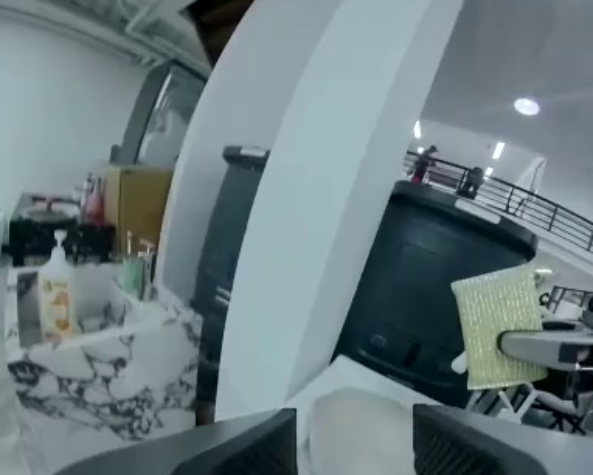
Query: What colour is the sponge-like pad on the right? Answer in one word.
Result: Yellow
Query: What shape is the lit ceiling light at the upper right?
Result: The ceiling light looks round.
Query: Looking at this photo, what's the depth of the scrubber at (x=495, y=326)? Roughly is fine. Reply in plain English.
Result: It's 16 cm away.
Query: Tell me how far it is between pixel (x=475, y=264) and the scrubber at (x=495, y=326). Roughly is fine. Reply in plain English.
Result: That's roughly 49 cm.
Query: Give the range difference of pixel (x=475, y=264) relative to pixel (x=348, y=188). Roughly is fine. Reply in plain English.
Result: About 13 cm.
Query: How far does the camera sit from pixel (x=556, y=328)? Roughly is fine. Reply in plain English.
Result: 14 cm.
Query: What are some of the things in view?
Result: Pump bottle, sponge, dark bins, cardboard box, railing, gripper
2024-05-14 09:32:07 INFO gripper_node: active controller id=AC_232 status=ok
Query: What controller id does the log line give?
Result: The controller id in the log line is AC_232.
